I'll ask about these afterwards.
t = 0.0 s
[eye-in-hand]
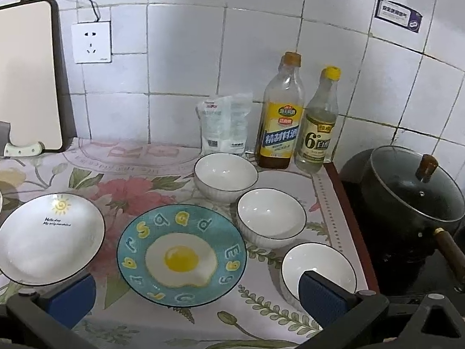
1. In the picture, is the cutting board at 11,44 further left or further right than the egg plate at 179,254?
Left
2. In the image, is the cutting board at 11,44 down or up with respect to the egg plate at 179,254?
Up
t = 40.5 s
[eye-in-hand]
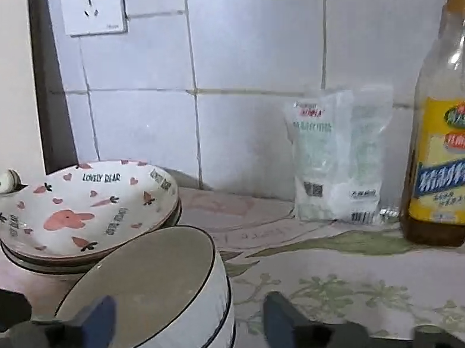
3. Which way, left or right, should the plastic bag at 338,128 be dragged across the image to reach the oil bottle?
Right
